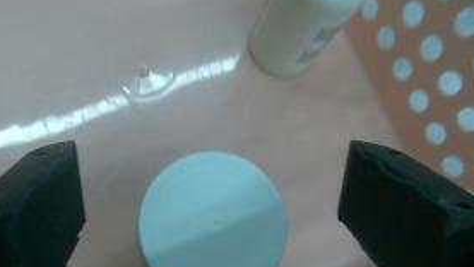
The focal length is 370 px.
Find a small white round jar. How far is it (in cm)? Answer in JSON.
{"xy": [213, 225], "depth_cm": 9.9}
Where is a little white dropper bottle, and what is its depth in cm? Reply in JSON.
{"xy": [307, 26], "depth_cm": 13.4}
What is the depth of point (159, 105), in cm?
16.1
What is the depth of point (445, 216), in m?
0.07
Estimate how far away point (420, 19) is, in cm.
13.9
